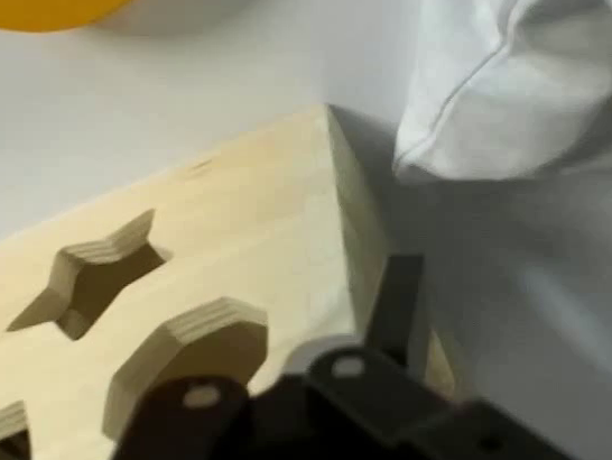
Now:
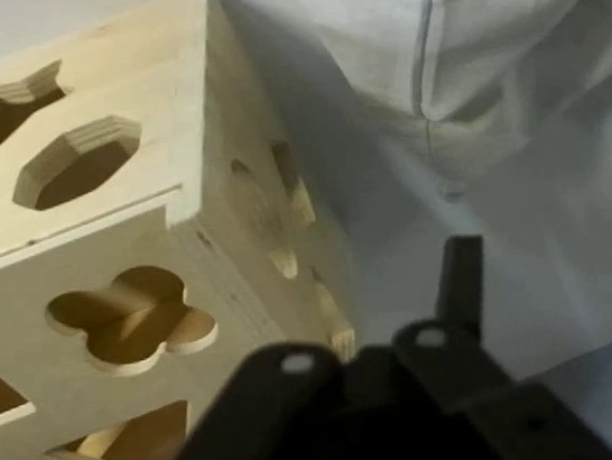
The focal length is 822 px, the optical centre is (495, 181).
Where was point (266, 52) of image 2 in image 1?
[390, 179]
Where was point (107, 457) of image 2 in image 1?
out of view
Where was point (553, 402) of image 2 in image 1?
on the gripper
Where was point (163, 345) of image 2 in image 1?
out of view
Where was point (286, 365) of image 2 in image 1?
on the gripper
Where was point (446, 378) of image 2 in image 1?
on the gripper
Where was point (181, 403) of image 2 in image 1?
out of view
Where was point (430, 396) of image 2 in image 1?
on the gripper
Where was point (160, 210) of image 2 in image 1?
out of view
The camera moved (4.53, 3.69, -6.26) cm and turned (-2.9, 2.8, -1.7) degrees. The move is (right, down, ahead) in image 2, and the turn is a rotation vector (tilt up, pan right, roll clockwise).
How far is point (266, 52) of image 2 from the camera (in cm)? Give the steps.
In image 1: (390, 179)
Lens distortion: small
Corrected for the turn = (390, 179) rotated by (2.9, -2.8, 1.7) degrees = (349, 133)
Shift in x = 349 - 266 = 83 px
Pixels from centre = 349 - 495 = -146 px
Depth = (focal length · move right - pixels from centre · move ahead) / shift = (822 · 4.53 - (-146) · (-6.26)) / 83 = (3723.66 - 913.96) / 83 = 2809.7 / 83 = 33.9 cm
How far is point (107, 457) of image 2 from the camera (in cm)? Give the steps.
In image 1: out of view, so can't triangulate
Depth ≈ 27.5 cm
